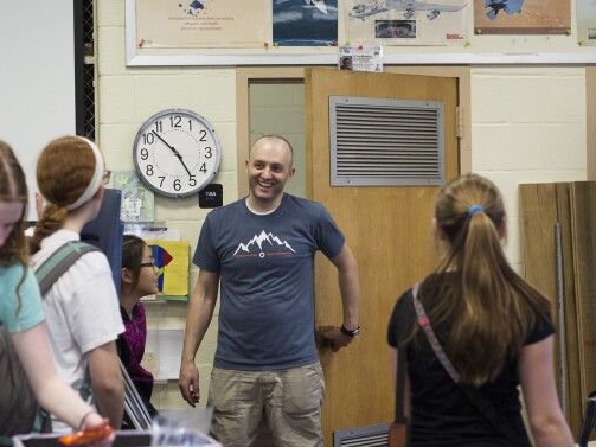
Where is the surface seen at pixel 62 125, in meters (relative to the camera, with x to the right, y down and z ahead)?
(-0.92, -0.38, 4.02)

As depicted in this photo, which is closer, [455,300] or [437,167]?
[455,300]

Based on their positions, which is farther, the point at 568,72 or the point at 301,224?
the point at 568,72

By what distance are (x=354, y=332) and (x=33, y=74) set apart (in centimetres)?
159

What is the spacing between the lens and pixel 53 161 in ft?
7.50

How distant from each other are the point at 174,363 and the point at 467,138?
59.2 inches

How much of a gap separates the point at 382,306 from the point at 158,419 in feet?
7.42

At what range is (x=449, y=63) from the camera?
4.32m

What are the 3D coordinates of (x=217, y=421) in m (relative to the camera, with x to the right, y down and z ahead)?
(-0.29, 0.71, 3.70)

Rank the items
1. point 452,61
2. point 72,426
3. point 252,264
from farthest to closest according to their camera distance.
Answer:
point 452,61 → point 252,264 → point 72,426

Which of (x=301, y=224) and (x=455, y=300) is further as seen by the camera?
(x=301, y=224)

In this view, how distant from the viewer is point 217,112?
13.6ft

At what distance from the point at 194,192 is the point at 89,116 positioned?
0.51 m

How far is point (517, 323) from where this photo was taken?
198 centimetres

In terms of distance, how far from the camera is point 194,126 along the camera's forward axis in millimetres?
4121

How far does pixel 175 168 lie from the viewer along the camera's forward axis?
162 inches

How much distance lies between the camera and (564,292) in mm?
4190

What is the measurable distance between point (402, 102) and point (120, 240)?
1799 millimetres

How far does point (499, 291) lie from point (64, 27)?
2.56 m

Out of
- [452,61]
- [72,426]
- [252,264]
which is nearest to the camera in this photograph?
[72,426]

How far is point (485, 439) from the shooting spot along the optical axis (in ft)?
6.61

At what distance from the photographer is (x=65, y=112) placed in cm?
402

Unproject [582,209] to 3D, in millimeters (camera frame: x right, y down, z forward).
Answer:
(1133, -55, 4230)
